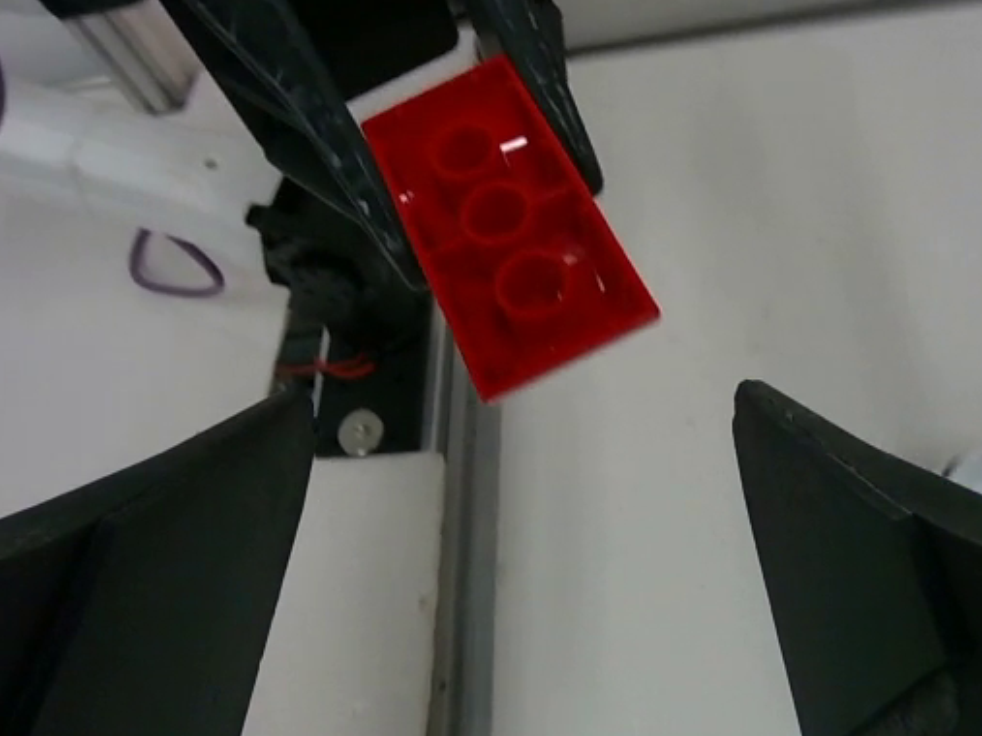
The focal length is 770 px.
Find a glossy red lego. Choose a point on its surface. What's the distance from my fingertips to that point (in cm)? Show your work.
Where the fingertips would meet: pixel (523, 403), depth ~ 14.9 cm
Glossy red lego: pixel (535, 283), depth ~ 13.5 cm
Forward = object depth - fingertip depth = 13.5 - 14.9 = -1.4 cm
Right of the fingertips ~ 0.3 cm
Down from the fingertips ~ -2.3 cm
Total distance = sqrt(forward**2 + right**2 + down**2) = sqrt((-1.4)**2 + 0.3**2 + (-2.3)**2) = 2.7 cm
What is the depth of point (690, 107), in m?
0.583
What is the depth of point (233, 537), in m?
0.111
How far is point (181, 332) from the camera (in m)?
0.554
